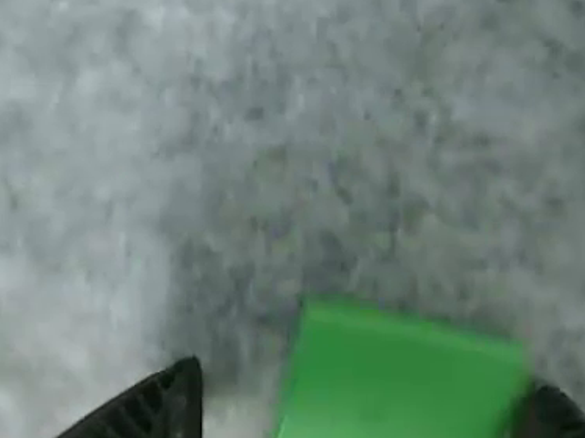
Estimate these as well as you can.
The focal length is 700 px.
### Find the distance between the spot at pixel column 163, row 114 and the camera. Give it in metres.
0.108

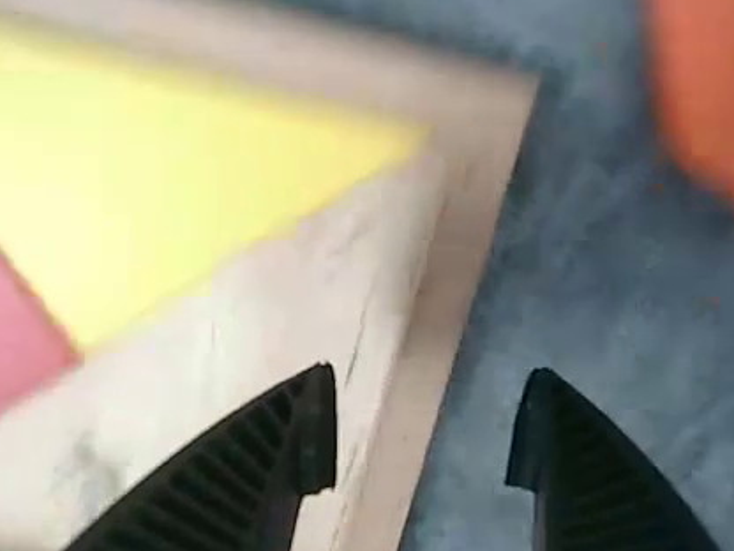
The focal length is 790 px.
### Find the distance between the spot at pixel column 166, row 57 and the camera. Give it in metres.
0.128

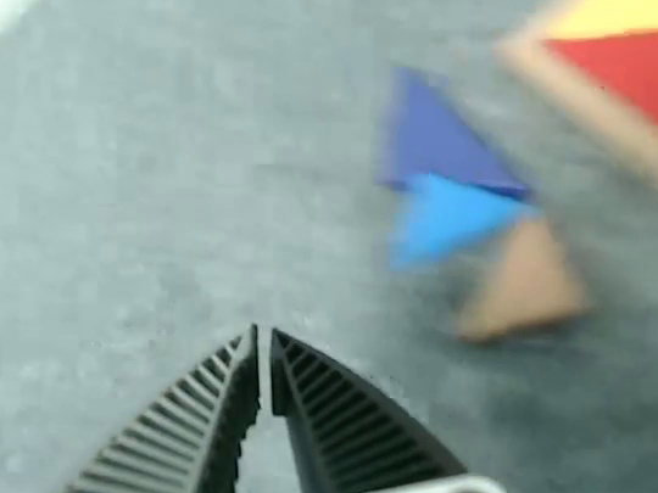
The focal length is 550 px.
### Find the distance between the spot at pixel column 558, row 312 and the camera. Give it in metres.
0.156

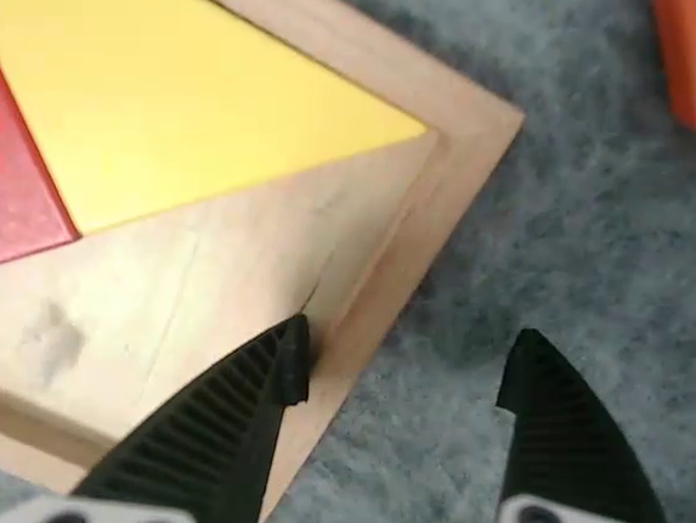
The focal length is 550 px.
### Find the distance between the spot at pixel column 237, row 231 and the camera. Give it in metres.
0.119

